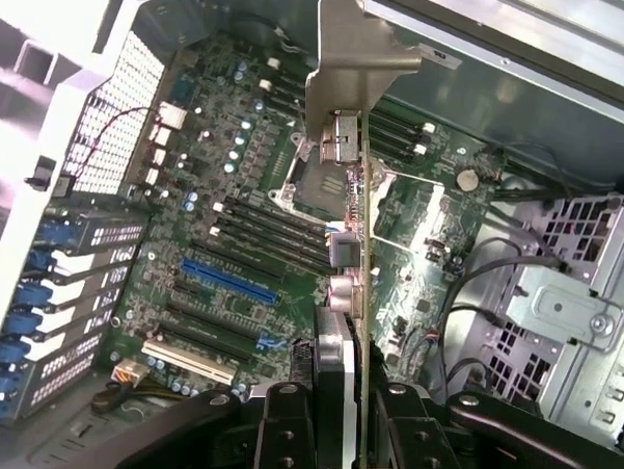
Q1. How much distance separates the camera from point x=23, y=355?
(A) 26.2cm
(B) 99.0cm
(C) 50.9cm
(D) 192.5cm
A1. (A)

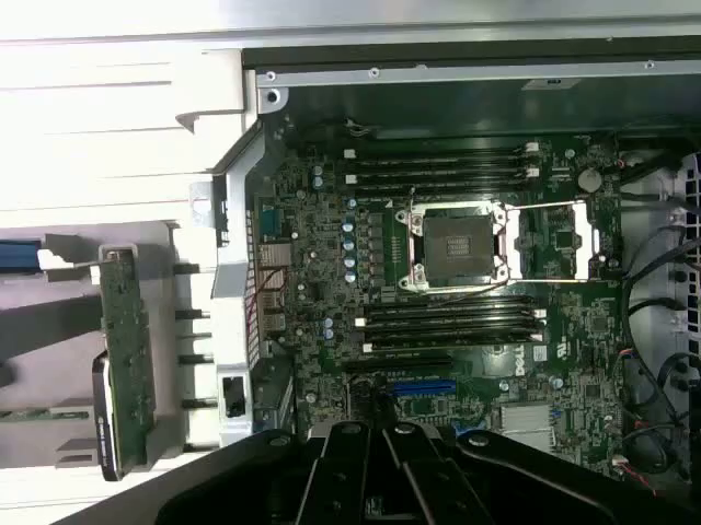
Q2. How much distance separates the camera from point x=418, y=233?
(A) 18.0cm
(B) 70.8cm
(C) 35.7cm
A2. (C)

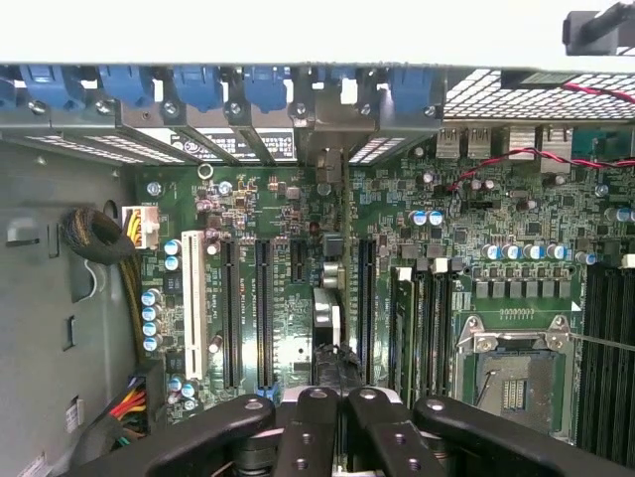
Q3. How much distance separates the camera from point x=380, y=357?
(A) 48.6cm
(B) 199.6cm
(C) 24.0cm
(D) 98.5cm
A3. (C)

